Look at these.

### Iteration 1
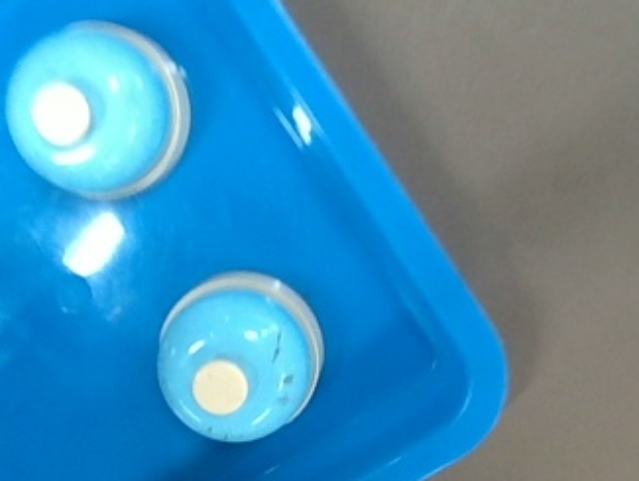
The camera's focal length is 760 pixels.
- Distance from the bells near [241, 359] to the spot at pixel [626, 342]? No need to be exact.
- 153 millimetres
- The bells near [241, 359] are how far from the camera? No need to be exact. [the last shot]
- 276 millimetres
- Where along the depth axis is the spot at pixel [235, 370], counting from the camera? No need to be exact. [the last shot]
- 272 millimetres

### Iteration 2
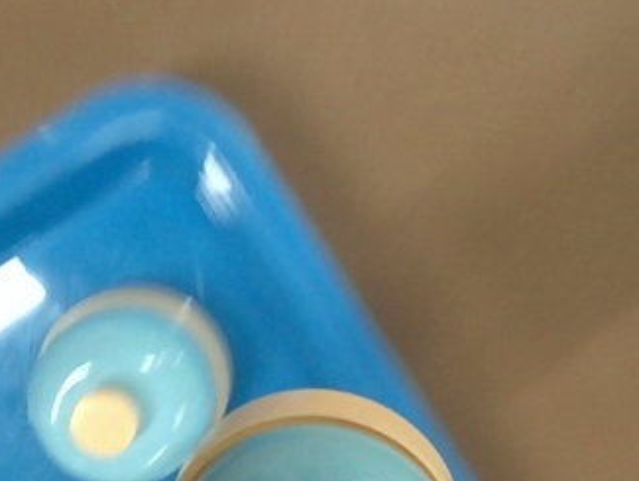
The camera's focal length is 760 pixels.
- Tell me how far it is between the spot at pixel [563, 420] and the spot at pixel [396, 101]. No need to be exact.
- 130 millimetres
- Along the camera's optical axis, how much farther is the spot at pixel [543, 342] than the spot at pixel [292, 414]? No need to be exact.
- 120 millimetres
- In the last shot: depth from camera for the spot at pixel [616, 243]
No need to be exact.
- 264 millimetres
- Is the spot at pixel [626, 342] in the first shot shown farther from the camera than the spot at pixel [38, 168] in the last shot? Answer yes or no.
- yes
